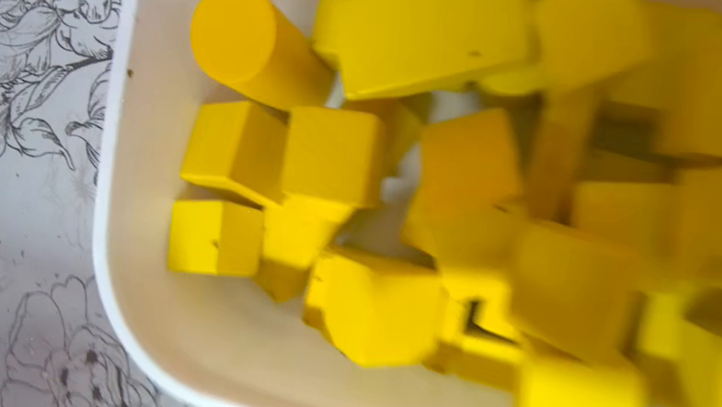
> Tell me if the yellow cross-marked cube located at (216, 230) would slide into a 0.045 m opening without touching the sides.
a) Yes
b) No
a) Yes
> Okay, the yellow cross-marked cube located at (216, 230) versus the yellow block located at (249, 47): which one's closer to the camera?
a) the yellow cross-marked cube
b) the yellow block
b) the yellow block
